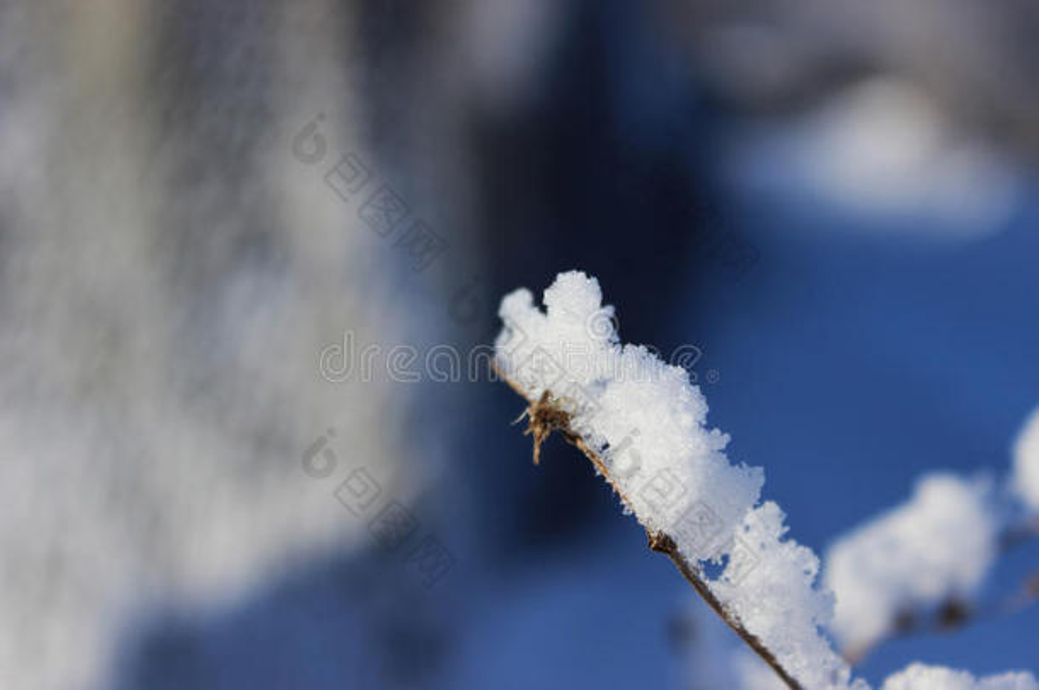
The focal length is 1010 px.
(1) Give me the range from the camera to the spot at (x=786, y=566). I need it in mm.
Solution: 145 millimetres from the camera.
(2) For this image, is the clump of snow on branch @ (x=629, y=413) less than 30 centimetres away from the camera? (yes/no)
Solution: Yes.
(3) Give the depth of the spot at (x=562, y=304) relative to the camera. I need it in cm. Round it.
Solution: 15 centimetres, roughly.
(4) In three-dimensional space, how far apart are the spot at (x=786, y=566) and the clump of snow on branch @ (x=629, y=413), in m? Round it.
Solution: Somewhere around 0.03 metres.
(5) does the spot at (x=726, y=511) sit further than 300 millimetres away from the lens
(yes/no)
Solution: No.
